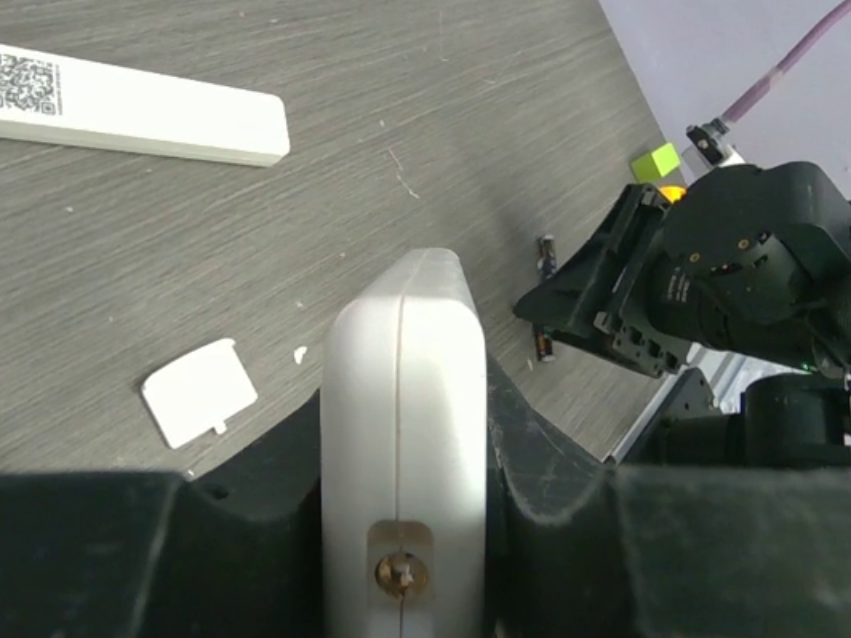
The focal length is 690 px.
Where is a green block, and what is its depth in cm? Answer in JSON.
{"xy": [651, 167], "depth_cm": 65.1}
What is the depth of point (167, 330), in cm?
32.6
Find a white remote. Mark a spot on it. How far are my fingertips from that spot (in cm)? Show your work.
Where the fingertips would meet: pixel (413, 365), depth ≈ 14.9 cm
White remote: pixel (35, 95), depth ≈ 29.3 cm
Ahead = object depth - fingertip depth = 29.3 - 14.9 = 14.4 cm
Right of the fingertips ≈ -16.5 cm
Down from the fingertips ≈ -9.7 cm
Total distance = √(ahead² + right² + down²) = √(14.4² + (-16.5)² + (-9.7)²) = 24.0 cm
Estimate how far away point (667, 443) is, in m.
0.542
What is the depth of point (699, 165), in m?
0.733
